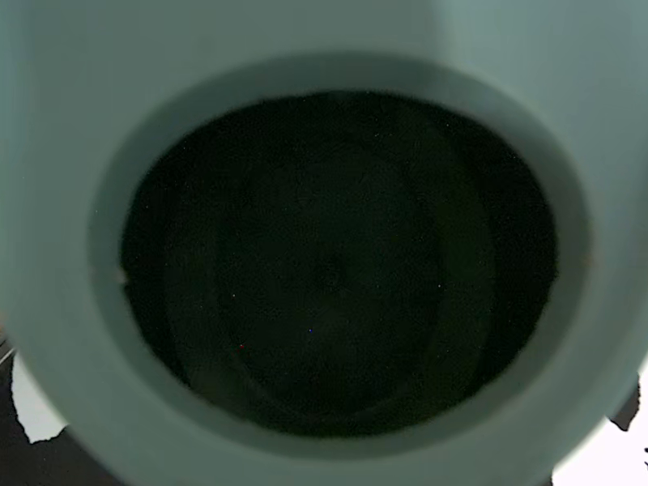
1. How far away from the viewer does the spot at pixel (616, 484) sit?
37 cm.
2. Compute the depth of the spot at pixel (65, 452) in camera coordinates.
41 cm.
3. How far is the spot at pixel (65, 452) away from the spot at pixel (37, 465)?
2 cm.
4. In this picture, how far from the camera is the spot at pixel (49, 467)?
41 cm.
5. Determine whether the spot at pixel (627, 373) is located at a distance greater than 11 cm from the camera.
No.
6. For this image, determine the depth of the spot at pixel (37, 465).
41 cm.
